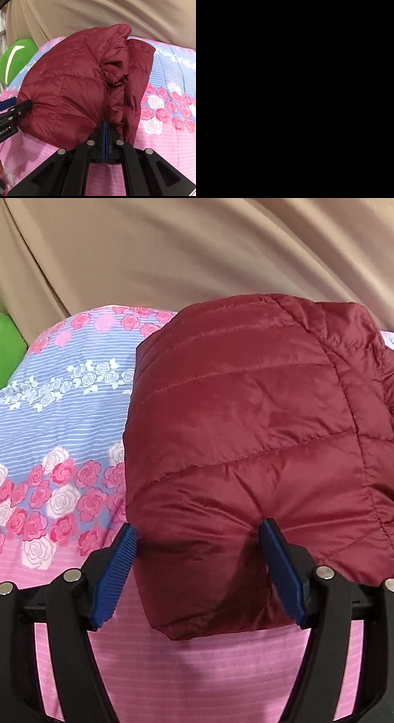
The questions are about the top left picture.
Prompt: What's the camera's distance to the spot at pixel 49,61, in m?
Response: 0.147 metres

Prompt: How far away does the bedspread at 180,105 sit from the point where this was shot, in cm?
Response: 13.6 centimetres

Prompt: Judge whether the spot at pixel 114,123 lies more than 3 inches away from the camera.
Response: Yes

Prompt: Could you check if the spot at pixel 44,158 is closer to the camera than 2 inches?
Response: No

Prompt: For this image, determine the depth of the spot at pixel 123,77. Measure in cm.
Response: 11.7 centimetres

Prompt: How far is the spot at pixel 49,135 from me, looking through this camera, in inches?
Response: 4.1 inches

